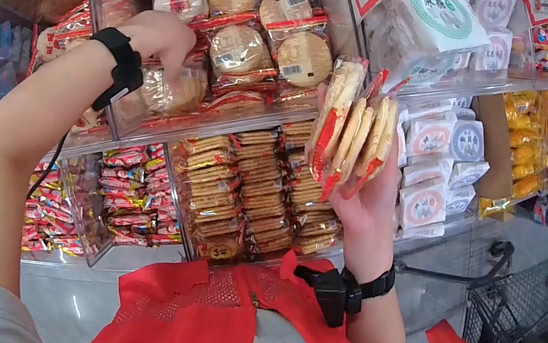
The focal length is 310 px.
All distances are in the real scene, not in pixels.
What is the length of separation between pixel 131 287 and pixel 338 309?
32.3cm

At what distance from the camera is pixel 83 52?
0.683 ft

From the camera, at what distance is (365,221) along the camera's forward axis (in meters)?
0.291

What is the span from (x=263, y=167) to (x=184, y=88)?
0.226 m

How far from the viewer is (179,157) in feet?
1.881

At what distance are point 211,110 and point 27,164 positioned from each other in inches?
10.52

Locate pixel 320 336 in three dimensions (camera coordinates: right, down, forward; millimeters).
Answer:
(52, 165, 276)

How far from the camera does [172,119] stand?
0.407 metres

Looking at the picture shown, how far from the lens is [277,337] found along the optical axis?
27.6 centimetres

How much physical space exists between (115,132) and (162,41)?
0.411ft

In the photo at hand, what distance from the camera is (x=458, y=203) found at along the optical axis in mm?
559

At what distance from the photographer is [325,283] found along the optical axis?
0.296 metres

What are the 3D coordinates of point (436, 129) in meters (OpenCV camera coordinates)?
(0.255, -0.059, 0.429)

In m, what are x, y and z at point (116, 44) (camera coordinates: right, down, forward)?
(-0.137, -0.113, 0.230)

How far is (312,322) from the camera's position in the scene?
0.990 feet

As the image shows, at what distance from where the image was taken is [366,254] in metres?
0.299
